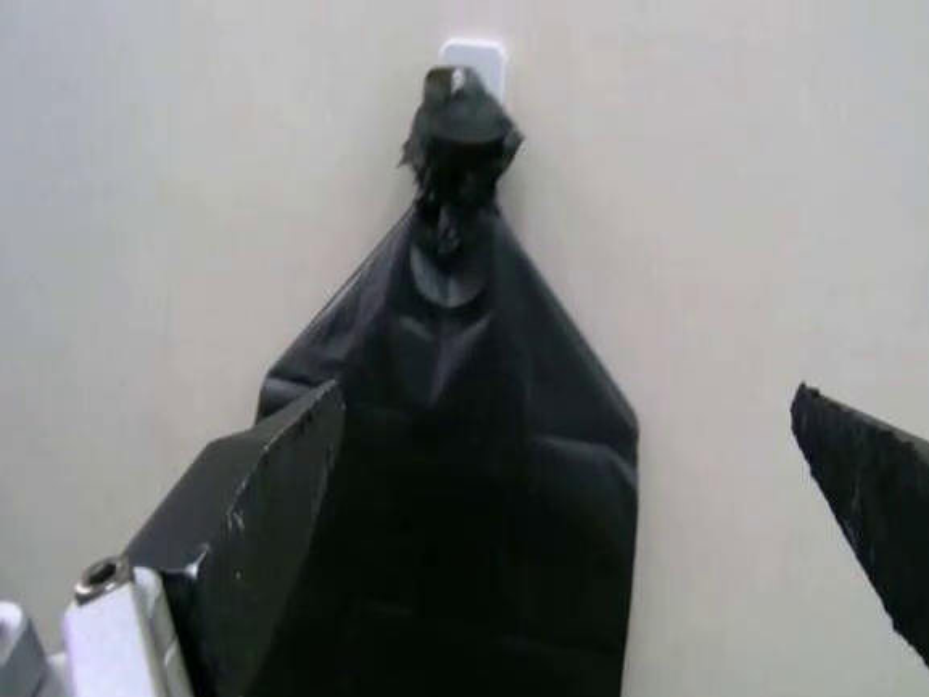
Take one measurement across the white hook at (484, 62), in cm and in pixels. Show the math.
True size ≈ 4.8 cm
Opposite edges: (448, 40), (506, 76)
Size in pixels = √((506 - 448)² + (76 - 40)²) = 68 px
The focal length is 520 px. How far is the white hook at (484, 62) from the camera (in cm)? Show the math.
Distance from the camera = focal length × true size / size in pixels = 520 × 4.8 / 68 = 36.7 cm
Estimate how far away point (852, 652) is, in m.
0.37
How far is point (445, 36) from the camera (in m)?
0.39
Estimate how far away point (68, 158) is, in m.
0.45
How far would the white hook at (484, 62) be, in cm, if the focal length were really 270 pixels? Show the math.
Distance from the camera = focal length × true size / size in pixels = 270 × 4.8 / 68 = 19.1 cm
